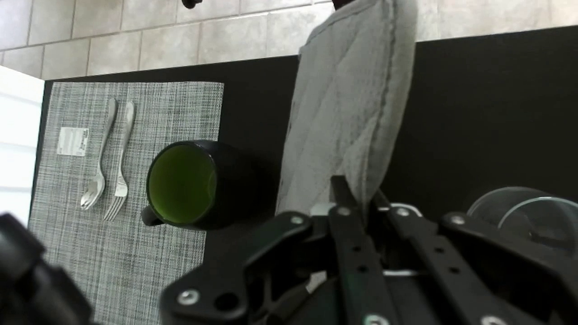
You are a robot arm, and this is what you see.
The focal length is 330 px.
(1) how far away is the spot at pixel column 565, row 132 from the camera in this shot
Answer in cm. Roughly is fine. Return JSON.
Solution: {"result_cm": 33}
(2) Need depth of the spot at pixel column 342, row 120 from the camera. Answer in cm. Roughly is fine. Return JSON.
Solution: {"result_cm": 17}
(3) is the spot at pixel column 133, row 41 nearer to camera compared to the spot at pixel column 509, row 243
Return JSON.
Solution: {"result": false}
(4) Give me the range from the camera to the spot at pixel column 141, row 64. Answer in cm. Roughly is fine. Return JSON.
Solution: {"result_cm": 151}
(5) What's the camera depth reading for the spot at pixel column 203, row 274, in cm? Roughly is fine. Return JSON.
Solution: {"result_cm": 9}
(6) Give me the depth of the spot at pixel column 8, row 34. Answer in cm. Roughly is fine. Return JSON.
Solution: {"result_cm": 183}
